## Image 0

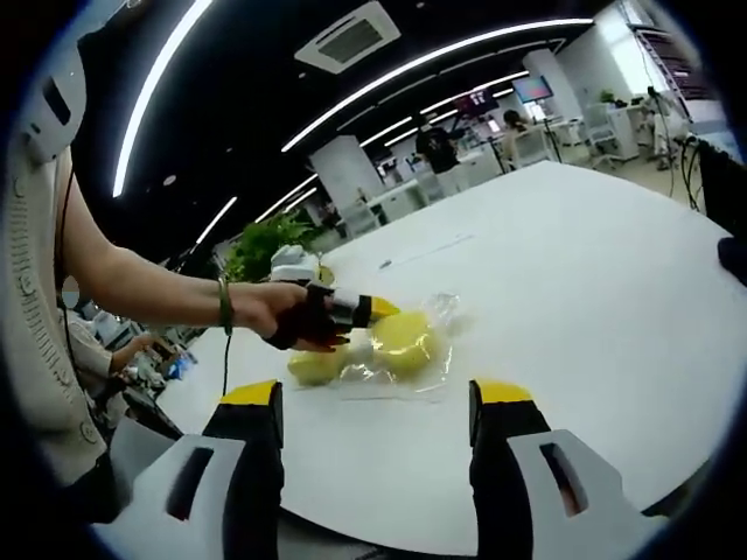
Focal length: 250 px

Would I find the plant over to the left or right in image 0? left
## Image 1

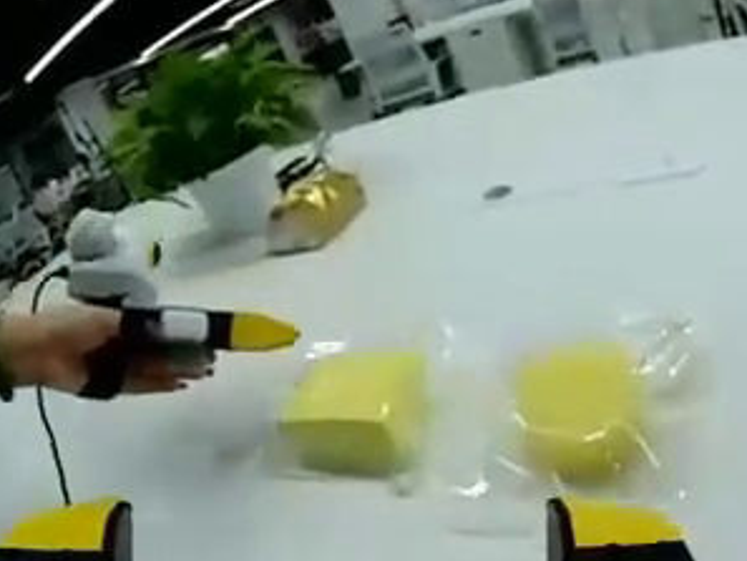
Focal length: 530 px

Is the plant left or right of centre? left
